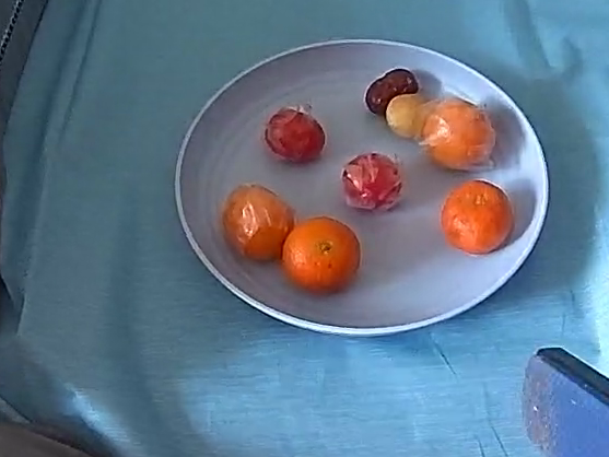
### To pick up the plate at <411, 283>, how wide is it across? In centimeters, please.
19.8 cm

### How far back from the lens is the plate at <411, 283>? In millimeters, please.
402 mm

